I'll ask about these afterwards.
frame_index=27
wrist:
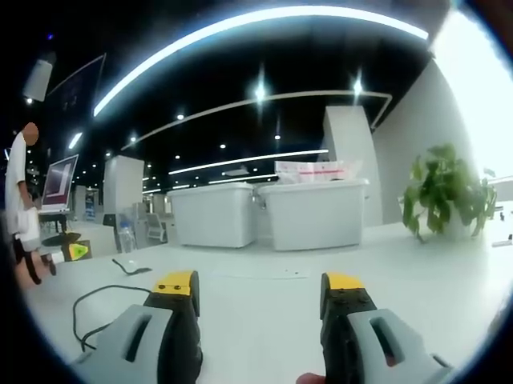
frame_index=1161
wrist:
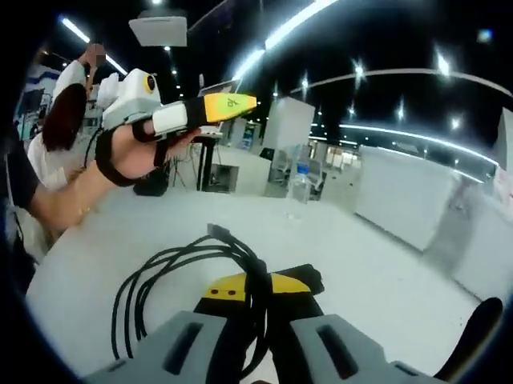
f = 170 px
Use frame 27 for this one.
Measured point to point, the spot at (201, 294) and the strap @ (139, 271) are 25 cm apart.
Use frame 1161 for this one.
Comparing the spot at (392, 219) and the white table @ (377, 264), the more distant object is the spot at (392, 219).
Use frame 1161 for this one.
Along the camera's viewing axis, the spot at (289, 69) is 303 cm out.
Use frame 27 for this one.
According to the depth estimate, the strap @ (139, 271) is 36 cm from the camera.
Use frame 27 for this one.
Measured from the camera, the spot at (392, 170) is 280 cm away.
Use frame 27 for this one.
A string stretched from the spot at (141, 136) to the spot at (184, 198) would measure 377 cm.
